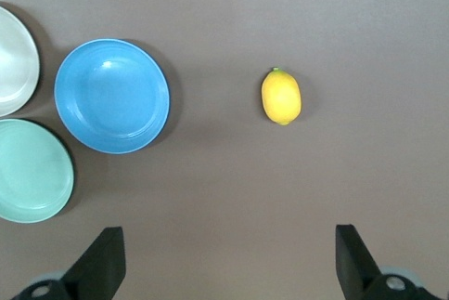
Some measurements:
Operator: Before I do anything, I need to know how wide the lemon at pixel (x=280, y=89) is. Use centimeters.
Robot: 5.8 centimeters
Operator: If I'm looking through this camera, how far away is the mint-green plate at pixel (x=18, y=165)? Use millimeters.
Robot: 653 millimeters
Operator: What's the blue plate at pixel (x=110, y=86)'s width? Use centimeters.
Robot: 19.6 centimeters
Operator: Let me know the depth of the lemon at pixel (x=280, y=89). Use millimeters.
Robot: 545 millimeters
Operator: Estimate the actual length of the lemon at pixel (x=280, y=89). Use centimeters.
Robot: 8.5 centimeters
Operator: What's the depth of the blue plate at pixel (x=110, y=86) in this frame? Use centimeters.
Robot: 61.6 centimeters
